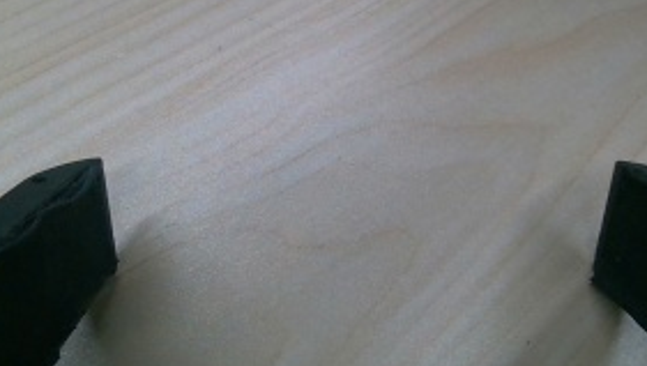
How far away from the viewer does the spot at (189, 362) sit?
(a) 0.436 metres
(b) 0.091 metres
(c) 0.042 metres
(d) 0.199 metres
(b)
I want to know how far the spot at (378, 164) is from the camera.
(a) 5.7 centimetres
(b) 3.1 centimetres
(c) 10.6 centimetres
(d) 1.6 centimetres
(c)
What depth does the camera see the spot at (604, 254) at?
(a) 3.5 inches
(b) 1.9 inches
(a)
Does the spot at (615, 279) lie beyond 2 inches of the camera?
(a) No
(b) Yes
(b)
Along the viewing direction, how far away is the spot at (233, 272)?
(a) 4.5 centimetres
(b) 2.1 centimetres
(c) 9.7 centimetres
(c)
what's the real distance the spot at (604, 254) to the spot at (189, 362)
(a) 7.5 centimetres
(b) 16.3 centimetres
(a)
